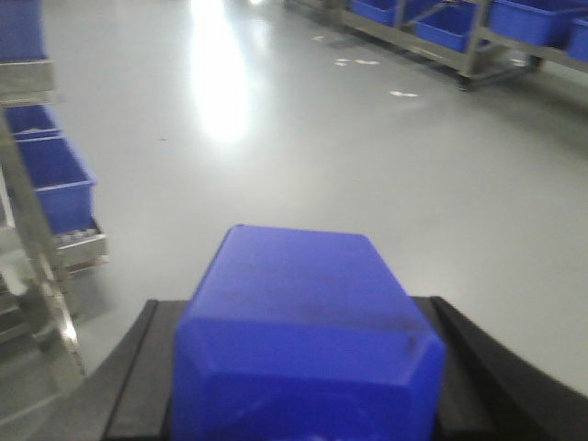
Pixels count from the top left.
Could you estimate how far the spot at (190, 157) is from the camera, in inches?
The camera is 56.3in from the spot at (190, 157).

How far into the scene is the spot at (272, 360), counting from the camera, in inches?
Its depth is about 2.8in.

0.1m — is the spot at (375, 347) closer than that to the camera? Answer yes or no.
Yes

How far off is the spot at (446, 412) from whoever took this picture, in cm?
That's 8.2cm.

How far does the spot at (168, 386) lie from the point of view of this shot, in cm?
Its depth is about 8.5cm.

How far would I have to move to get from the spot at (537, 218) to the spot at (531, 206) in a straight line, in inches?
2.7in

